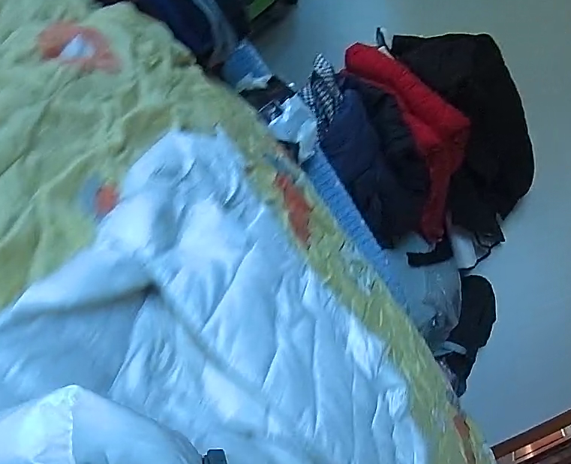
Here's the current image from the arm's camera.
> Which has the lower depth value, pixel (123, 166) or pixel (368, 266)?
pixel (123, 166)
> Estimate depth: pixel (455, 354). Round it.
82 inches
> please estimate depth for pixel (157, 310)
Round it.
14 inches
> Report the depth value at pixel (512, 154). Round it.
77 inches
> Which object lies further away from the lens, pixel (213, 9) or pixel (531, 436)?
pixel (531, 436)
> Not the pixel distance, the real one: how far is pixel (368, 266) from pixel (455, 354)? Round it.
51 inches
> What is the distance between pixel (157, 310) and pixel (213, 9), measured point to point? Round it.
20 inches
